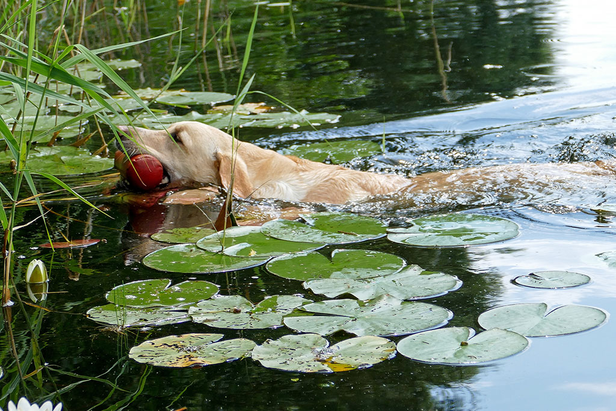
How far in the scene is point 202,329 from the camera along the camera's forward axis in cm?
480

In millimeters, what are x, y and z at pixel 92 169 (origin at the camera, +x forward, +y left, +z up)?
(9477, 1470, 246)

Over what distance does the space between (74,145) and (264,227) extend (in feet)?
12.9

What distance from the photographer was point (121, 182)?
936 cm

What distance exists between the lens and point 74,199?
8898 millimetres

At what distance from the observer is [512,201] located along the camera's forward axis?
26.5 feet

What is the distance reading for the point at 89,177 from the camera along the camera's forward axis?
32.6 feet

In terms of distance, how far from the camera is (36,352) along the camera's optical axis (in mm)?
4648

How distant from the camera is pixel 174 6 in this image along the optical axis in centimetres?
2420

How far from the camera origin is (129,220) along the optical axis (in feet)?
26.7

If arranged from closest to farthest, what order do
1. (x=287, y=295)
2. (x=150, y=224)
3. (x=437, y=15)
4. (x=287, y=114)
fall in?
(x=287, y=295), (x=150, y=224), (x=287, y=114), (x=437, y=15)

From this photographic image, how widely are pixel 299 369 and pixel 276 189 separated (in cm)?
490

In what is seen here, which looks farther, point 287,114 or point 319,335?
point 287,114

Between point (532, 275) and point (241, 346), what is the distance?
1465 millimetres

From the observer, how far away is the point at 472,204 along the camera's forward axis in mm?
8156

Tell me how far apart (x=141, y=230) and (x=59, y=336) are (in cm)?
284

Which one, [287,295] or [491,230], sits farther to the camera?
[491,230]

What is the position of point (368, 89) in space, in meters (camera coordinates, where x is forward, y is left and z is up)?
(14.05, -0.61, 1.17)

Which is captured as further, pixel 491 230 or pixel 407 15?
pixel 407 15

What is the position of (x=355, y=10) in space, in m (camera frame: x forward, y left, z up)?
(22.52, -0.77, 3.16)

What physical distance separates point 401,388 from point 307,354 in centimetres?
42

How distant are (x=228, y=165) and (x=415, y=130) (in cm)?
310

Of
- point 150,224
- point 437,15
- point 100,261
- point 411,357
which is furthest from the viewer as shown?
point 437,15
